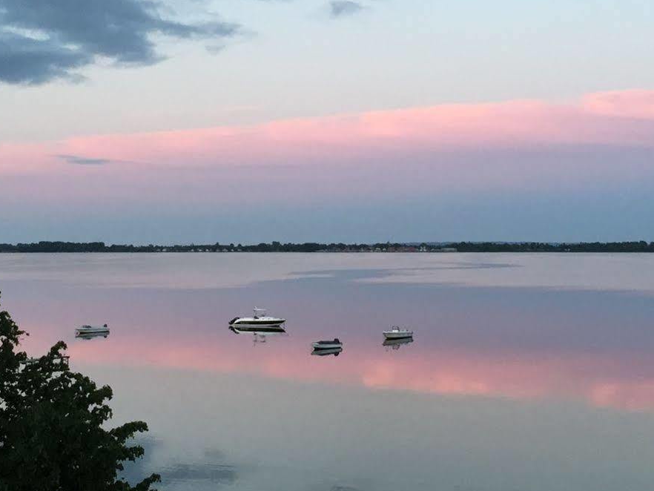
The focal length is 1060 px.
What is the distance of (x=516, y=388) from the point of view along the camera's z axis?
72234mm

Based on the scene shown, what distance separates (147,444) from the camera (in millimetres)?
51026

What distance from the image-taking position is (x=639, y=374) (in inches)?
3090

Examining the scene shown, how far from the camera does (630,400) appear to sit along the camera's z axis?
218 ft

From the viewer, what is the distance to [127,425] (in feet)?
42.1

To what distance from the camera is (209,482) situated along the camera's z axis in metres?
43.0

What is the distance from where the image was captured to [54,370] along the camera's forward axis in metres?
12.8
